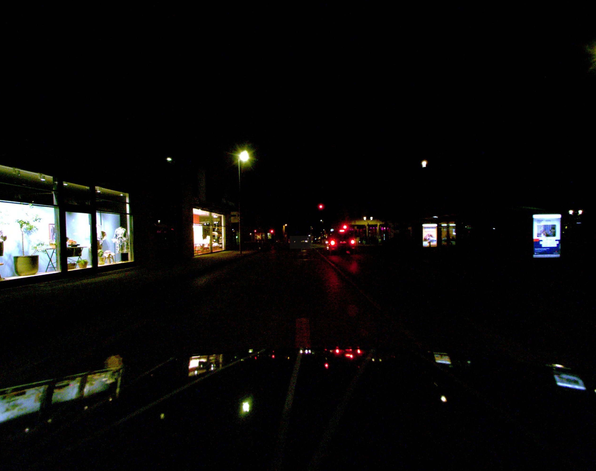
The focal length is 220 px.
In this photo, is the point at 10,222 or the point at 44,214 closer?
the point at 10,222

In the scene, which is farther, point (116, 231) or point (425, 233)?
point (425, 233)

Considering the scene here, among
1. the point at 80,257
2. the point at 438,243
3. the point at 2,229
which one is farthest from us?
the point at 438,243

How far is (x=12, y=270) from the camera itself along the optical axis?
696cm

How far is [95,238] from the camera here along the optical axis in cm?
890

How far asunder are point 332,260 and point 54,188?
13.5 metres

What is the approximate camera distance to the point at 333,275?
8662 millimetres

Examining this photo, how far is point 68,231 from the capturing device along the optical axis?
336 inches

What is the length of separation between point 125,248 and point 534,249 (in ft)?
60.0

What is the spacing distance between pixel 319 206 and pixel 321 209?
22.1 inches

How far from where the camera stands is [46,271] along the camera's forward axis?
783cm

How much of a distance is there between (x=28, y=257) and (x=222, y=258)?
9.20 meters

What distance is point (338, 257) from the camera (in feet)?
52.3

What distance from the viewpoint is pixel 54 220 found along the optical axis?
8117 millimetres

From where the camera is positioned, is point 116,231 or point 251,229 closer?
point 116,231

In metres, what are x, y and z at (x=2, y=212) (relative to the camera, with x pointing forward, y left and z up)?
(6.83, 8.92, 0.70)

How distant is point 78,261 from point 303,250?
18241mm

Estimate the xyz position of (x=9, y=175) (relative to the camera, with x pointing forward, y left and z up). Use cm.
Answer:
(660, 839, 175)

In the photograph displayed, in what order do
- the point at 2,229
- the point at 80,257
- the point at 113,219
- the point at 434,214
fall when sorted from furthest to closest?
the point at 434,214
the point at 113,219
the point at 80,257
the point at 2,229

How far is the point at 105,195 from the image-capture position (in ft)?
34.5

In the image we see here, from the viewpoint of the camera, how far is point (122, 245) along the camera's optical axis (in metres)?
10.2

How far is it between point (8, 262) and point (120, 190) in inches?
167

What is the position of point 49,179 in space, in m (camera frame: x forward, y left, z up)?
(7.30, 8.04, 1.80)
